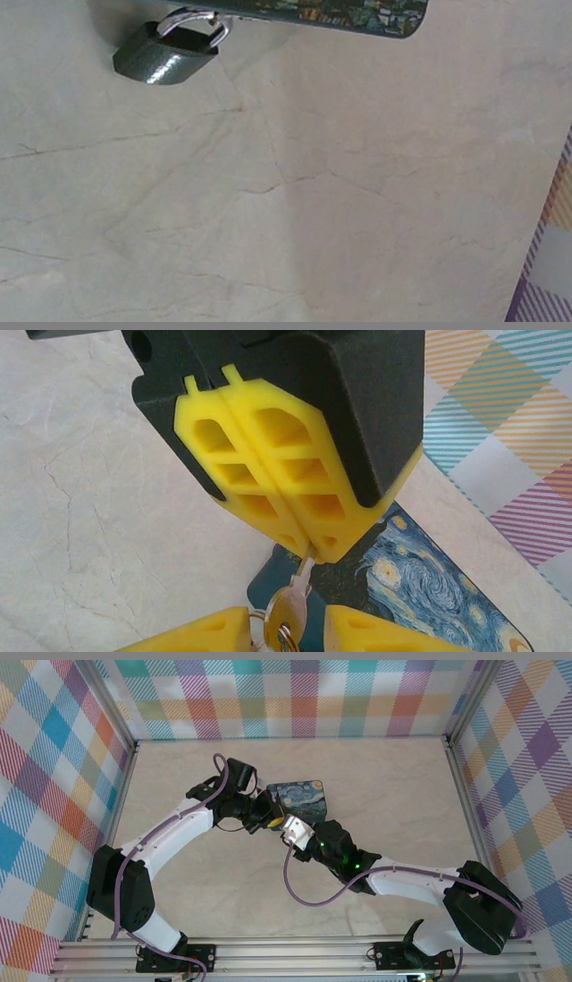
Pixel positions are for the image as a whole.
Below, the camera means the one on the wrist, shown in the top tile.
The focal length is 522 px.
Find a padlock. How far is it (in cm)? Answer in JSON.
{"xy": [167, 56], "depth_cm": 20.0}
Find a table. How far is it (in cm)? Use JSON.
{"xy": [249, 221], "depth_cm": 29.5}
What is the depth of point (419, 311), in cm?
48.8
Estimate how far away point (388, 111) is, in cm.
35.5
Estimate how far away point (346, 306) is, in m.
0.40
